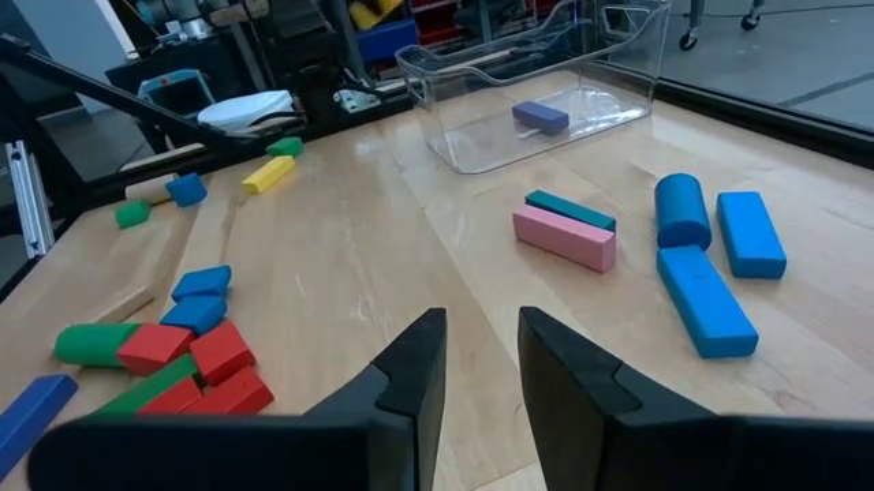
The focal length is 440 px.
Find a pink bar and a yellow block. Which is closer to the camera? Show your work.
Pink bar: pixel (563, 236), depth: about 29.8 cm
Yellow block: pixel (260, 182), depth: about 52.2 cm
Depths: 29.8 < 52.2
Closer to the camera: pink bar
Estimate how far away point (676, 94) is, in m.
0.472
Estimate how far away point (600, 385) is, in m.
0.067
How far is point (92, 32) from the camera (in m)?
3.672
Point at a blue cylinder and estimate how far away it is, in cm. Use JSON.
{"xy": [680, 210], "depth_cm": 27.8}
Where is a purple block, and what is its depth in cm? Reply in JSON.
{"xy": [536, 115], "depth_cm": 43.1}
